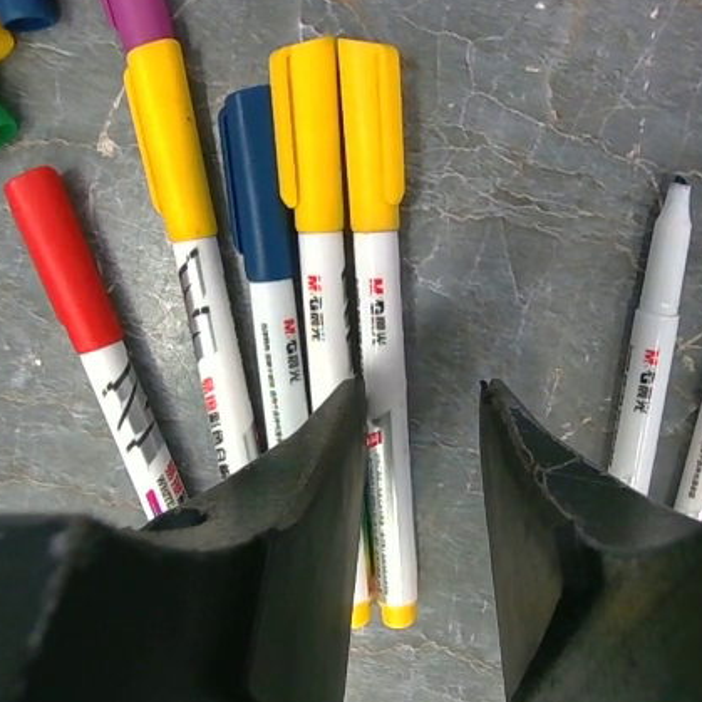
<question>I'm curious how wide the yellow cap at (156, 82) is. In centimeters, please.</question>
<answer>Something like 1.3 cm.</answer>
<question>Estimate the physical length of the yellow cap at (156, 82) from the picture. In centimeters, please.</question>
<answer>Looks like 4.1 cm.</answer>
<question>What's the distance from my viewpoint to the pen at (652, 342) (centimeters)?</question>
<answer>The camera is 14.8 cm from the pen at (652, 342).</answer>
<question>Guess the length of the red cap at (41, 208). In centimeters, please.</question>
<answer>It measures roughly 4.0 cm.</answer>
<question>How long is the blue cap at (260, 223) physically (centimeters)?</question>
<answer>It measures roughly 4.0 cm.</answer>
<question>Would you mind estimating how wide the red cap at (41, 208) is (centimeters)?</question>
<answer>Probably around 1.2 cm.</answer>
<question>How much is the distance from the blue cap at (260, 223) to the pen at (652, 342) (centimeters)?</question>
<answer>My estimate is 9.2 cm.</answer>
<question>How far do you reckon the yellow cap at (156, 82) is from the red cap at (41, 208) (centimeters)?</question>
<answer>Looks like 3.8 cm.</answer>
